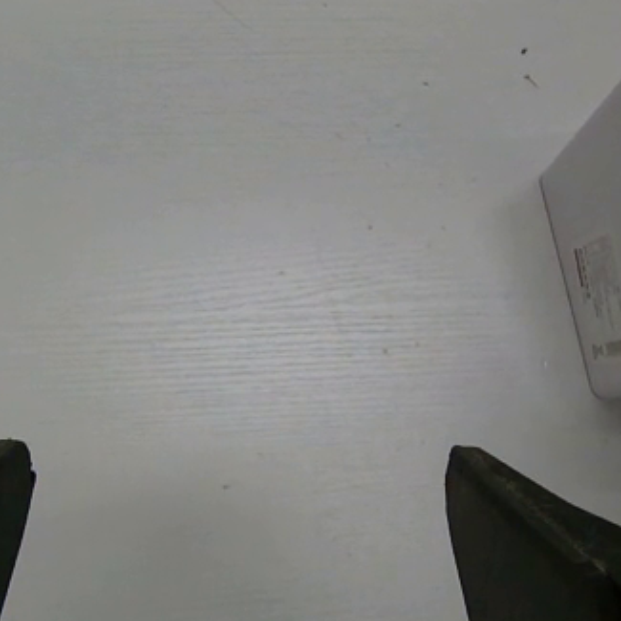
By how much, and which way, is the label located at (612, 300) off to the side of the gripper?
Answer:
right: 0.183 metres
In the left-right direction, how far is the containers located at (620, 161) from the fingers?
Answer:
right: 0.174 metres
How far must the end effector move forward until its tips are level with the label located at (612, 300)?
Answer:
0.191 metres
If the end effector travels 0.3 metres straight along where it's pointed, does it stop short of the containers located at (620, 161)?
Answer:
no
